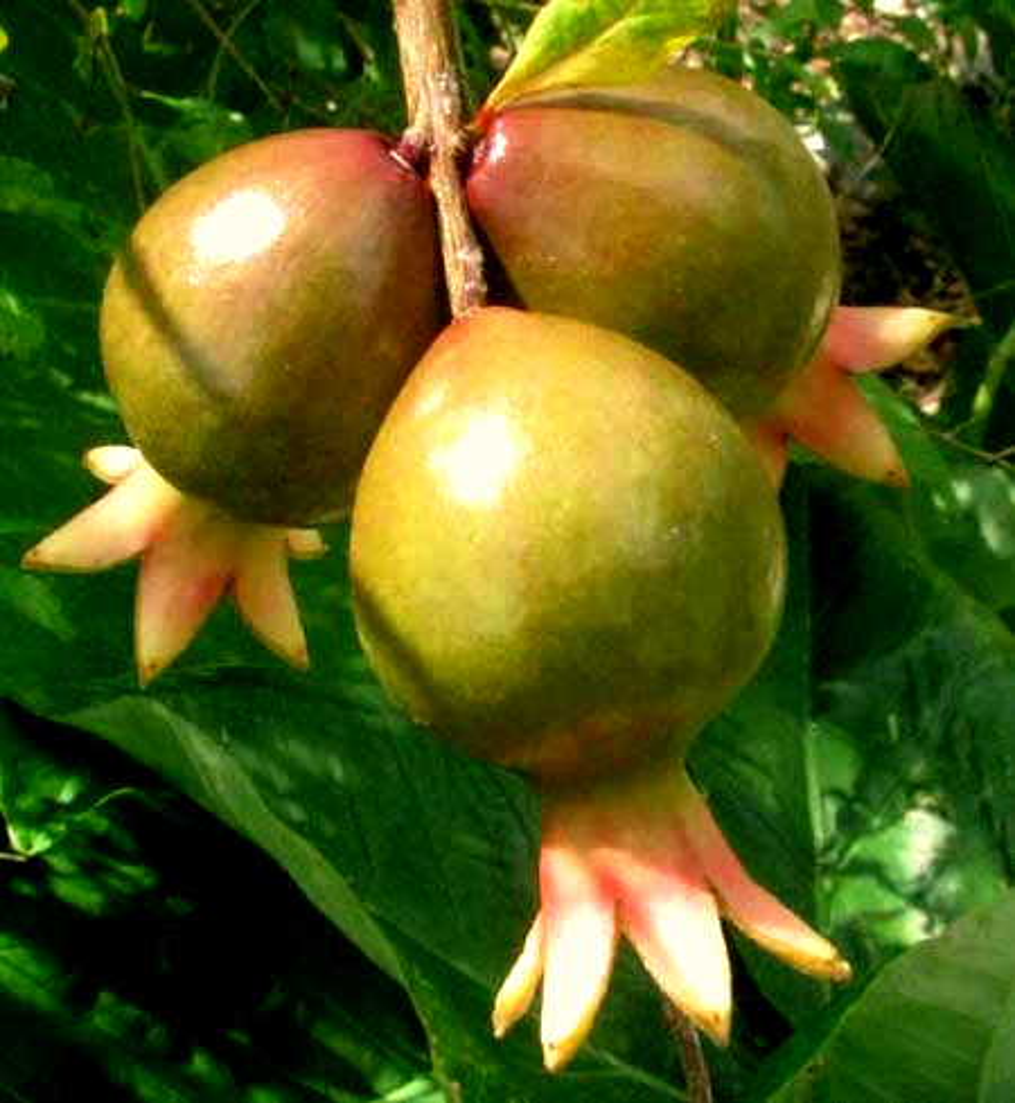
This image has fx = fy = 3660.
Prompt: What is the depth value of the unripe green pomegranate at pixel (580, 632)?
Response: about 14.7 in

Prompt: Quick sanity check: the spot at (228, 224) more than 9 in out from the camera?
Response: yep

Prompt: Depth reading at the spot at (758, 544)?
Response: about 15.2 in

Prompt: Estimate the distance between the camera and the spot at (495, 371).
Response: about 14.9 in

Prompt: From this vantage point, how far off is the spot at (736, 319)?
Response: about 16.1 in

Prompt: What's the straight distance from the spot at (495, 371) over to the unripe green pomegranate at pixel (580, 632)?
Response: about 1.1 in

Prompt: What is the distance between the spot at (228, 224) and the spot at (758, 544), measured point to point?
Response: about 2.8 in

